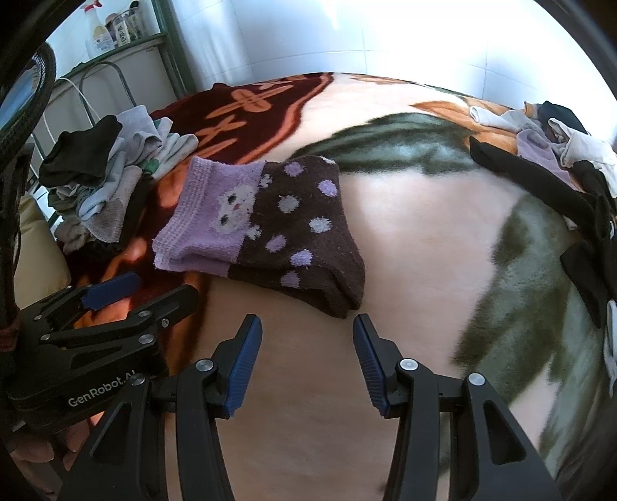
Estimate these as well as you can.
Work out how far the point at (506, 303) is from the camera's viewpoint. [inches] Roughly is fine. Roughly 4 inches.
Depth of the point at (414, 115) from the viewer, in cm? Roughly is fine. Roughly 26 centimeters.
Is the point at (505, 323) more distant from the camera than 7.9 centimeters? Yes.
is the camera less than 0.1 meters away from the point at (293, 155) No.
